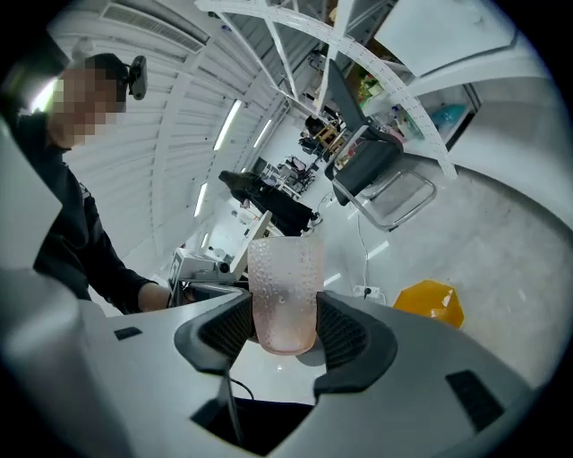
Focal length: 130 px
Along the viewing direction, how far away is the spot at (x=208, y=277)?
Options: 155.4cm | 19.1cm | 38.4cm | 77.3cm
19.1cm

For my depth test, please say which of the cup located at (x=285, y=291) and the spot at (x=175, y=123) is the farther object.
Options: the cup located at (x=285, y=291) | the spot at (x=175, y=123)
the spot at (x=175, y=123)

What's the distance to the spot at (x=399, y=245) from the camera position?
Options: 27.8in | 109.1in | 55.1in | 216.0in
27.8in

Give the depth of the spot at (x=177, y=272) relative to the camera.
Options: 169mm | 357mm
169mm

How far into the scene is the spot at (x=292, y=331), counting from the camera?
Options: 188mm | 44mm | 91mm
91mm

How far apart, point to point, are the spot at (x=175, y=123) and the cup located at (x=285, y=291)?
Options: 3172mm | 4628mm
3172mm

